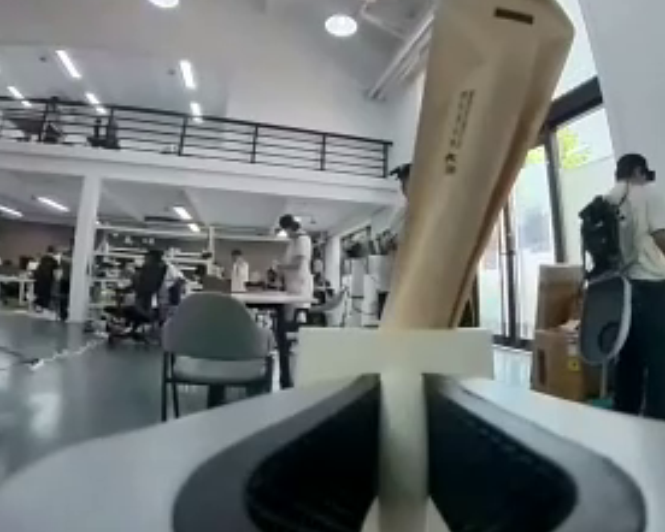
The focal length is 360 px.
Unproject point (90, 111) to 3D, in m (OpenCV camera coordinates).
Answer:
(-4.520, -2.583, 5.823)

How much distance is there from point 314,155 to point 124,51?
4.067 meters

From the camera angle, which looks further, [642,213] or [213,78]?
[213,78]

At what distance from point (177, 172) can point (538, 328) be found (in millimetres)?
5500

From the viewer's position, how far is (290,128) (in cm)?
639.1

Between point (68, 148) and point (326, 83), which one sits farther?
point (326, 83)

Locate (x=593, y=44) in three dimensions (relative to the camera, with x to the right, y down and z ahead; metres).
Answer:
(2.319, -1.955, 2.328)

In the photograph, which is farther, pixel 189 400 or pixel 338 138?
pixel 338 138

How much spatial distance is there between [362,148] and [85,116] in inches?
202.01

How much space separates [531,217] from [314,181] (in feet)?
12.251

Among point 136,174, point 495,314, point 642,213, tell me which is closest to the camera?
point 642,213

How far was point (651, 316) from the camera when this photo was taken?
4.406ft

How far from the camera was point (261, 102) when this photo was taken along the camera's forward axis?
6.418m

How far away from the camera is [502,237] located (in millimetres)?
4161

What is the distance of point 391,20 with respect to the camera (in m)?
5.227

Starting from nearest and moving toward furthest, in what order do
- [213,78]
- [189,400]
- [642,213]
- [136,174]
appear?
1. [642,213]
2. [189,400]
3. [136,174]
4. [213,78]

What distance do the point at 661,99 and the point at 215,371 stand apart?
3397 mm

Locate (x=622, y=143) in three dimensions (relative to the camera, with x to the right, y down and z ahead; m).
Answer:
(2.304, -0.920, 2.204)

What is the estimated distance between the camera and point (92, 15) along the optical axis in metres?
5.301

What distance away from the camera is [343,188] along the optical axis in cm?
637.7

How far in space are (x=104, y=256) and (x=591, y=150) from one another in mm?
7064

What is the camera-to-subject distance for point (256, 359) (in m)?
1.590

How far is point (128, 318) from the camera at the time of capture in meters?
4.361
